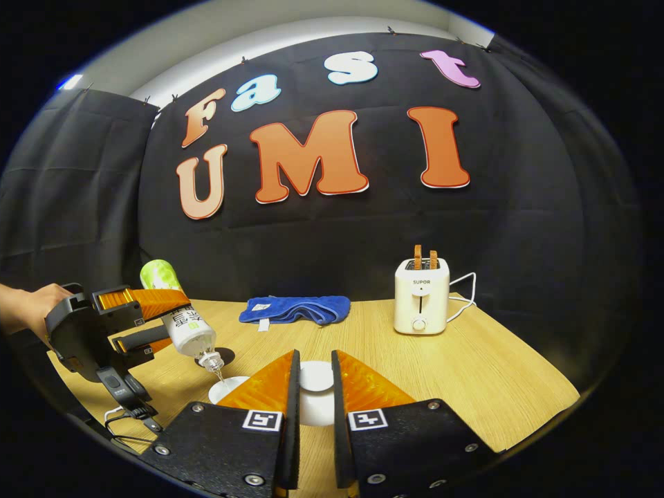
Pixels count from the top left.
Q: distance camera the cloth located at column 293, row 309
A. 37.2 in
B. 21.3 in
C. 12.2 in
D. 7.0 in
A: B.
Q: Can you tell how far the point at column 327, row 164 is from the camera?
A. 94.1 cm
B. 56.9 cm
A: B.
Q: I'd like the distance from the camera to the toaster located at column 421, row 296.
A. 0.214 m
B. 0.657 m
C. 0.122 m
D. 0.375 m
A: D.
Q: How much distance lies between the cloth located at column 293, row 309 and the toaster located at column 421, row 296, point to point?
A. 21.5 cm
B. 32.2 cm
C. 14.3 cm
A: B.
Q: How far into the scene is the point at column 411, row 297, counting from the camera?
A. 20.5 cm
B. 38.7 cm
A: B.
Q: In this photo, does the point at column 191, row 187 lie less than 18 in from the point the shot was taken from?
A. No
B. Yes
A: A.
